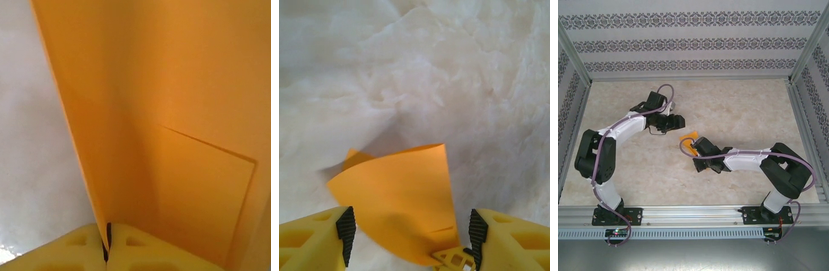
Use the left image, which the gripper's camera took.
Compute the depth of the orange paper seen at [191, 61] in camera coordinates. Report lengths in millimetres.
91 mm
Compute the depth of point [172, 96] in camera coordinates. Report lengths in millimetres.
92 mm
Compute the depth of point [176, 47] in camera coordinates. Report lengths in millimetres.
92 mm
